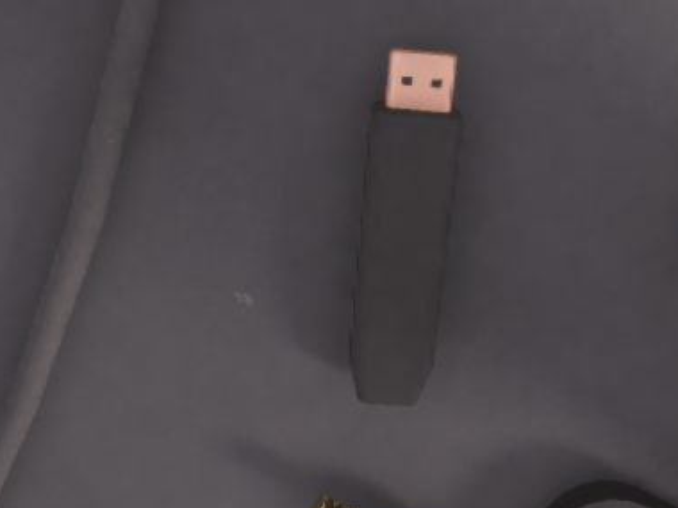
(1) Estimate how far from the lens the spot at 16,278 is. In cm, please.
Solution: 13.2
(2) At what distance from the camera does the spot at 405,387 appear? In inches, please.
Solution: 5.1
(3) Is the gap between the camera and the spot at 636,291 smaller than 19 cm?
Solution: Yep
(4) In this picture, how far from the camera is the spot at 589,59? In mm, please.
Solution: 120
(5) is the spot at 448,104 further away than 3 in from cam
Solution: Yep
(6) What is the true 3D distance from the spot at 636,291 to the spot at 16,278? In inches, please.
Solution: 3.4
